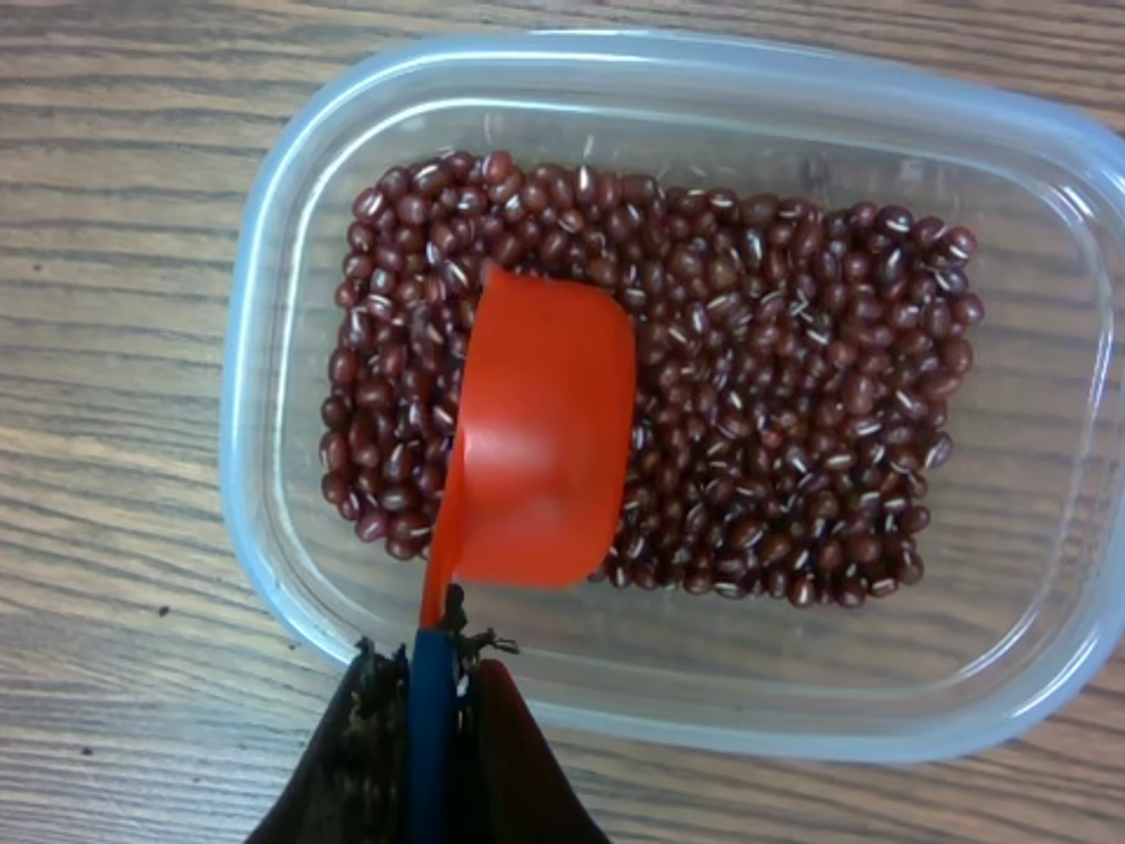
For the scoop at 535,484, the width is 3 cm.
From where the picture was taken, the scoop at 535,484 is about 13 cm away.
